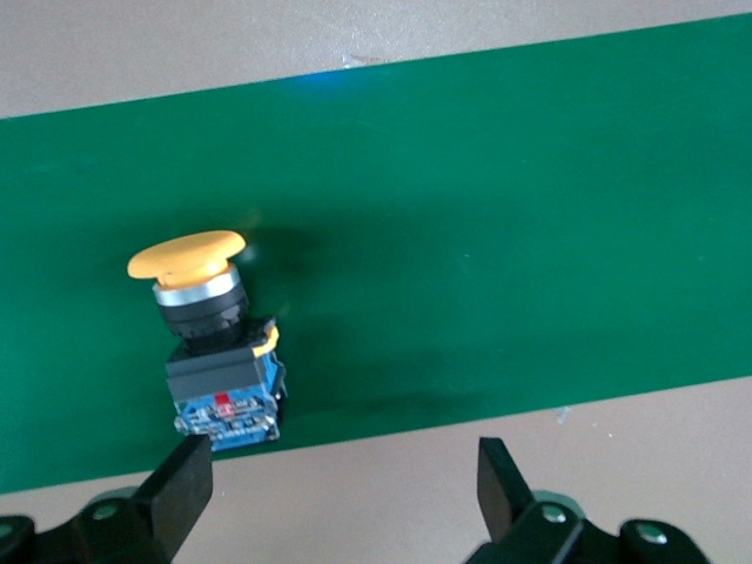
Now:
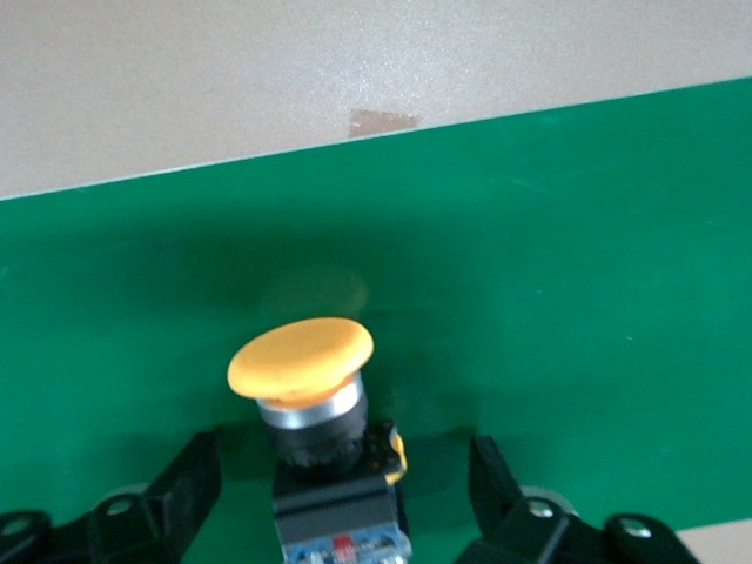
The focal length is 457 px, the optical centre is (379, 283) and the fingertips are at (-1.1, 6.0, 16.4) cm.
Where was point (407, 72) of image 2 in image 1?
[392, 22]
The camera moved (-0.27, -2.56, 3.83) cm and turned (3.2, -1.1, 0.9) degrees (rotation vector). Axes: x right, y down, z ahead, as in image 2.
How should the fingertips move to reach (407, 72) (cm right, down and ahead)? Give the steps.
Match in image 1: (392, 22)
Lens distortion: small, but the parallax is too slight for a reliable depth
Depth ≈ 18.5 cm
Right of the camera = (x − centre x) × depth / focal length = (407 − 379) × 18.5 / 457 = 1.1 cm
Down from the camera = (y − centre y) × depth / focal length = (72 − 283) × 18.5 / 457 = -8.5 cm
From the fingertips = (right, down, depth) − fingertips = (1.1, -8.5, 18.5) − (-1.1, 6.0, 16.4) = (2.2, -14.5, 2.1) cm
Would the fingertips close on that exact spot? no
